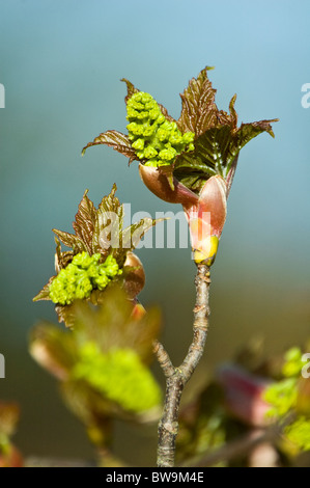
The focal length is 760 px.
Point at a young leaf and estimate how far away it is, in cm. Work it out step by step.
Location: (85, 221)
Endpoints: (86, 190), (87, 250)
Apparent span = √((87 - 86)² + (250 - 190)²) = 60 px
Real span ≈ 1.9 cm
Depth = focal length · real span / apparent span = 760 · 1.9 / 60 = 24.1 cm
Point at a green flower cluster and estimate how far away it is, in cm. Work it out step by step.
Location: (118, 377)
Endpoints: (79, 351), (159, 402)
Apparent span = √((159 - 79)² + (402 - 351)²) = 95 px
Real span ≈ 2.6 cm
Depth = focal length · real span / apparent span = 760 · 2.6 / 95 = 20.8 cm
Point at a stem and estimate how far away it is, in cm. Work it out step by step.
Location: (181, 371)
Endpoints: (159, 466), (206, 267)
Apparent span = √((206 - 159)² + (466 - 267)²) = 204 px
Real span ≈ 6.2 cm
Depth = focal length · real span / apparent span = 760 · 6.2 / 204 = 23.1 cm
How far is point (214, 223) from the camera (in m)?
0.244
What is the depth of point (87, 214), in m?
0.242
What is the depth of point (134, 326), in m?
0.221
